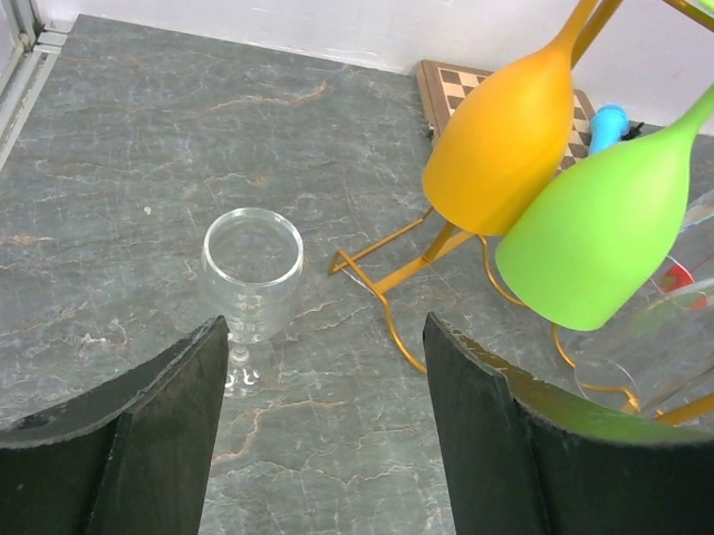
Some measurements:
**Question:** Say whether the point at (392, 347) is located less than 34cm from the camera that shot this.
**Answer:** nope

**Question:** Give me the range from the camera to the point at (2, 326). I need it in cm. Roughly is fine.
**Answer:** That's 39cm.

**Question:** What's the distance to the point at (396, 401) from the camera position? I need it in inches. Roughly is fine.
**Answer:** Close to 18in.

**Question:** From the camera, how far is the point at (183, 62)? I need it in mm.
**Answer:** About 632mm.

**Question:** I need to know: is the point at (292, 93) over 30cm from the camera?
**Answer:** yep

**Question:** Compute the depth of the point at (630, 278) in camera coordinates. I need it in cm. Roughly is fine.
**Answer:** 27cm from the camera.

